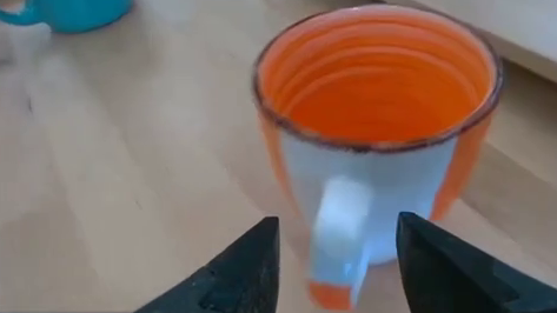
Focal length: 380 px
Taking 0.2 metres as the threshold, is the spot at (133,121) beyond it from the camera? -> Yes.
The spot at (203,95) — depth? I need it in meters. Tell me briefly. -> Roughly 0.311 metres from the viewpoint.
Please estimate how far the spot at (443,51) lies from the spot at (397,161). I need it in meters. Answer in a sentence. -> My estimate is 0.073 metres.
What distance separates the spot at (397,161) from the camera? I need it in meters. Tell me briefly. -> About 0.108 metres.
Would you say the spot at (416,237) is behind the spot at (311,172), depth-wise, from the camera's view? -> No.
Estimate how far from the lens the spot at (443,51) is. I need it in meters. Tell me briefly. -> Roughly 0.155 metres.
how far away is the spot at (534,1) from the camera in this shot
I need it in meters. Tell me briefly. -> Somewhere near 0.262 metres.
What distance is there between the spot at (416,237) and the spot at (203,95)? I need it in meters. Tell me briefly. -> Just about 0.249 metres.
